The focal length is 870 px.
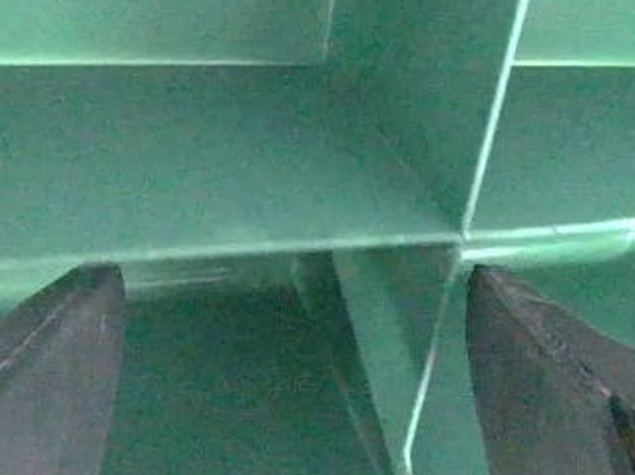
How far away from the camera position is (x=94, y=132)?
0.140 m

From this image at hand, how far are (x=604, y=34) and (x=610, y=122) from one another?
0.038m

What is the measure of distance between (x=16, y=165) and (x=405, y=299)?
0.066 metres

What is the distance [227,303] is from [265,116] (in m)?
0.059

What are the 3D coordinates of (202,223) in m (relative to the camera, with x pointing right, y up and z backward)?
(-0.016, 0.002, -0.121)

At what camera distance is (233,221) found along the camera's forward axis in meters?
0.123

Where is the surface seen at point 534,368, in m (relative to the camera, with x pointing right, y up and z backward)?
(0.026, -0.016, -0.106)

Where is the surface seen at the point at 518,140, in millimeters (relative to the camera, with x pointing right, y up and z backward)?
(37, 18, -159)

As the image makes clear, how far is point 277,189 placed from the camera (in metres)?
0.131

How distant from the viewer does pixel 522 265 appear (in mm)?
229

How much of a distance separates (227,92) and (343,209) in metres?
0.044

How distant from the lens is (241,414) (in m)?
0.173

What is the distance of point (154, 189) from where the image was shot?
12.6 centimetres

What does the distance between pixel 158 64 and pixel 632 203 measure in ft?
0.302

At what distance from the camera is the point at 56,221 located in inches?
4.60

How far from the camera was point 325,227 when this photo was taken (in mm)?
124

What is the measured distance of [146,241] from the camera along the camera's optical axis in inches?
4.56

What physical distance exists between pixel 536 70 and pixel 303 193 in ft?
0.290
